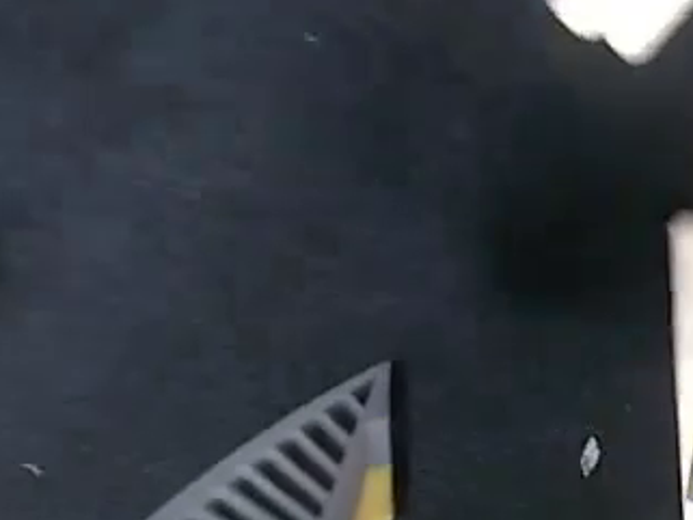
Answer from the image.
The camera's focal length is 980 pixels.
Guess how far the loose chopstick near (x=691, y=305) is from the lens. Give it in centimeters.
13.9cm.
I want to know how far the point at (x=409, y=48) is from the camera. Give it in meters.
0.121m.
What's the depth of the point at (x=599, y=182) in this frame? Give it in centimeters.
12.8cm.
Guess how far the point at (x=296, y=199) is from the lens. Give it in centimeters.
13.8cm.
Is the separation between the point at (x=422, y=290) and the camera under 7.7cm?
Nope.
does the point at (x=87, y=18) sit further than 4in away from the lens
Yep.
